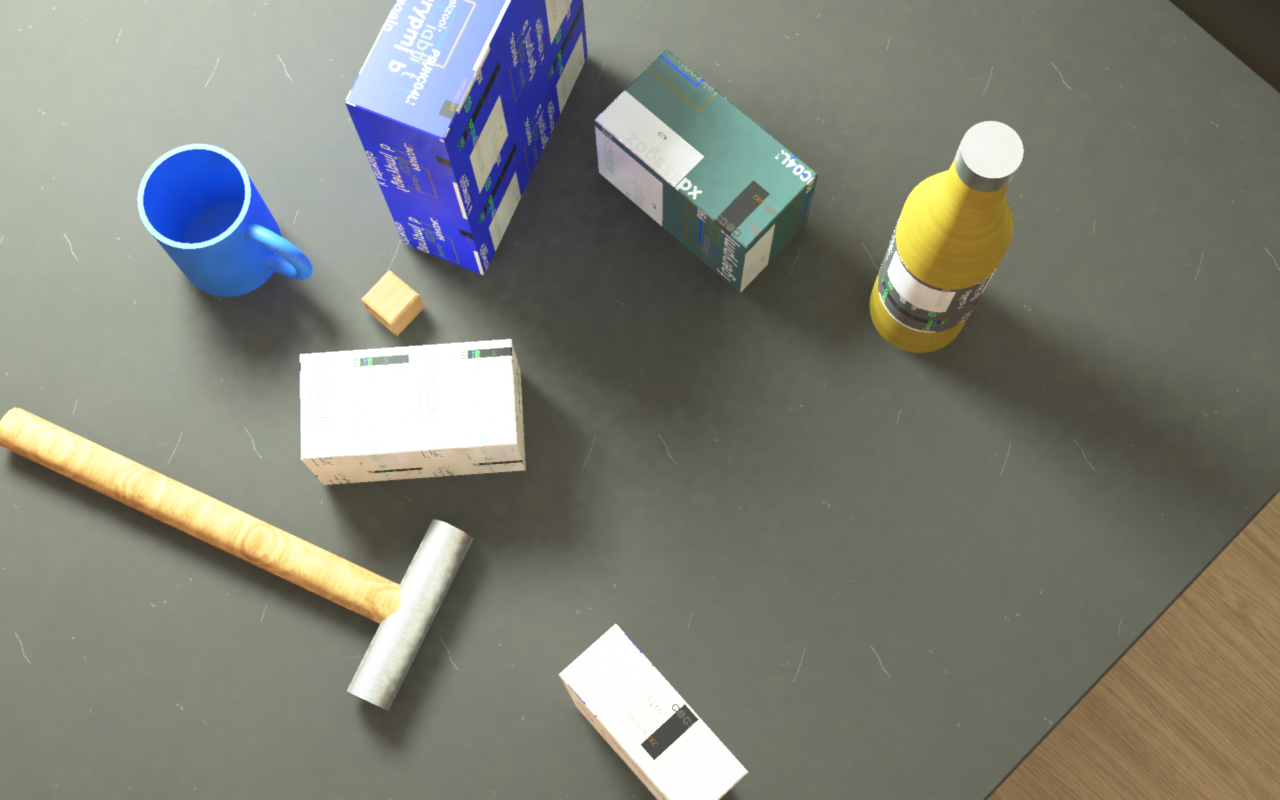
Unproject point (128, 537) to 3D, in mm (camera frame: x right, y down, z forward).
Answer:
(-307, 82, 965)

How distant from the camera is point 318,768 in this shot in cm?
92.6

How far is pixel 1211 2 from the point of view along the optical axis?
3.541ft

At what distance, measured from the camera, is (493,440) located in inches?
35.89

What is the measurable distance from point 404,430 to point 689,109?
0.25m

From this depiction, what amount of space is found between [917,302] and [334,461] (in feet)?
1.13

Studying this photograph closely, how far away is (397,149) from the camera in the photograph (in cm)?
85.7

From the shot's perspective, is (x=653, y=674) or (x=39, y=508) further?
(x=39, y=508)

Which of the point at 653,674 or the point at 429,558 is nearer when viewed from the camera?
the point at 653,674

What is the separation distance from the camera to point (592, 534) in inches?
37.87

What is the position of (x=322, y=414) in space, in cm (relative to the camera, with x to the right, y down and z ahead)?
(-18.1, 0.8, 91.7)

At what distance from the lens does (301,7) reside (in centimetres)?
106.1

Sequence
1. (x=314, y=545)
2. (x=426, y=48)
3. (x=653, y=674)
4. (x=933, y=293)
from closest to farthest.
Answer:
(x=653, y=674) → (x=426, y=48) → (x=933, y=293) → (x=314, y=545)

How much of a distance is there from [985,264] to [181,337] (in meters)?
0.49

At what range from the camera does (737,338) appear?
99.5 centimetres

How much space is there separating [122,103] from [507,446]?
363mm

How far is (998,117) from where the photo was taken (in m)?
1.03

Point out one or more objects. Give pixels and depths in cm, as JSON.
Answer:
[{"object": "box", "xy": [649, 722], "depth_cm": 75.8}, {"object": "hammer", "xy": [267, 547], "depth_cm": 93.6}]
